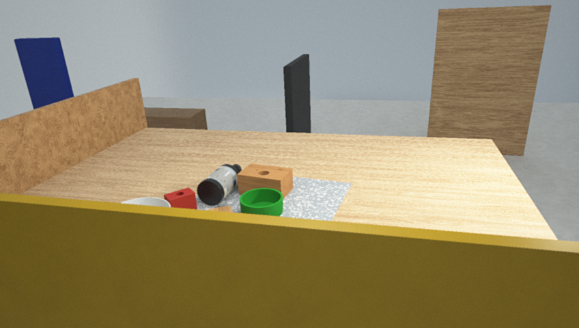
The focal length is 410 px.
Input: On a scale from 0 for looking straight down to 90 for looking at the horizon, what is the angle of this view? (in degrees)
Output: 68°
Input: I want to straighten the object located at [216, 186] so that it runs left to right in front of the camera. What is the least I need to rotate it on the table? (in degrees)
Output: 72°
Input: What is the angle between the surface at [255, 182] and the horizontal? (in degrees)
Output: 90°
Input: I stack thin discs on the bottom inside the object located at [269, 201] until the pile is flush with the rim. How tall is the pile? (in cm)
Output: 3 cm
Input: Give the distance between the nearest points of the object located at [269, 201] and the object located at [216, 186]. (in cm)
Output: 5 cm
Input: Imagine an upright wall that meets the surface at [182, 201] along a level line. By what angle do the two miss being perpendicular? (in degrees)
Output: 90°
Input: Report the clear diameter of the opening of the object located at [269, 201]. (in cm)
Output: 9 cm
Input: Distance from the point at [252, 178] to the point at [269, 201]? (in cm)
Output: 7 cm
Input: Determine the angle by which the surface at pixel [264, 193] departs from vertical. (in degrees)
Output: 1°
